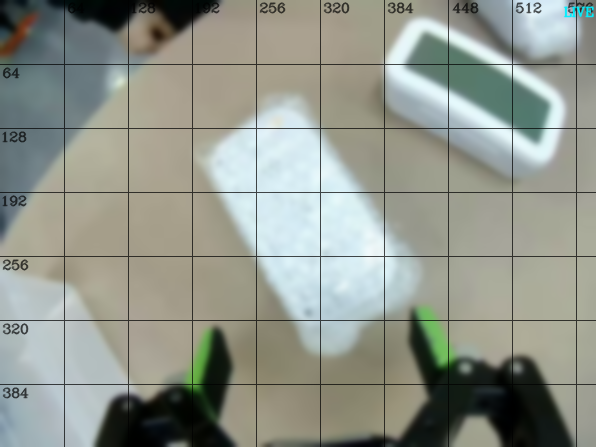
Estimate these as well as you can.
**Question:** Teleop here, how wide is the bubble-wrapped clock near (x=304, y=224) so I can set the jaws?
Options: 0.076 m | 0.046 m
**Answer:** 0.076 m

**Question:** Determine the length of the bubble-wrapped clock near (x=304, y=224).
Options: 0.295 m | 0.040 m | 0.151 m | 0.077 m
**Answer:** 0.151 m

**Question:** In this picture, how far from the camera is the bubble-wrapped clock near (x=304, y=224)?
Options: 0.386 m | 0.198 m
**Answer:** 0.198 m

